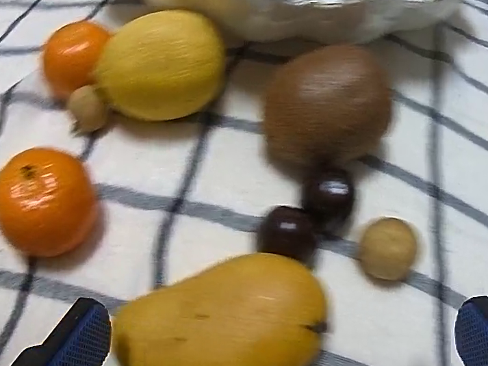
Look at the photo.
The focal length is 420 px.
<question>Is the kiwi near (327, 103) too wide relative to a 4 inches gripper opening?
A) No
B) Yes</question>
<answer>A</answer>
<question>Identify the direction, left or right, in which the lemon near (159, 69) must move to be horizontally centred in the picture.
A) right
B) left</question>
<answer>A</answer>
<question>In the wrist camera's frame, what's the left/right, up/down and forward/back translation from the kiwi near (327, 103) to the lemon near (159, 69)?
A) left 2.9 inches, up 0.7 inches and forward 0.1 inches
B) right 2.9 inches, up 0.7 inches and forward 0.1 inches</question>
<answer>A</answer>
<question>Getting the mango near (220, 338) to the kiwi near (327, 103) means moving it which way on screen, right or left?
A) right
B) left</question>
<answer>A</answer>
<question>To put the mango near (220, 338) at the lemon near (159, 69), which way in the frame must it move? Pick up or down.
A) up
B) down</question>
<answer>A</answer>
